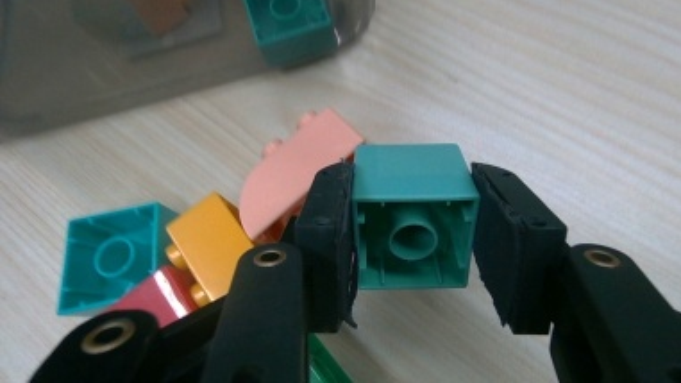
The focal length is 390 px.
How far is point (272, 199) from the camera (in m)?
0.122
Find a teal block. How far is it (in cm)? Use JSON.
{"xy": [413, 190], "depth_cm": 9.0}
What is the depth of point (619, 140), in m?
0.157
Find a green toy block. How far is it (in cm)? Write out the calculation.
Pixel: (288, 11)
Endpoints: (253, 26), (326, 4)
Apparent size = sqrt((326 - 253)^2 + (26 - 4)^2) = 76 px
Actual size ≈ 3.1 cm
Depth = focal length * actual size / apparent size = 390 * 3.1 / 76 = 15.9 cm
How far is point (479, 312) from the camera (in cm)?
13.6
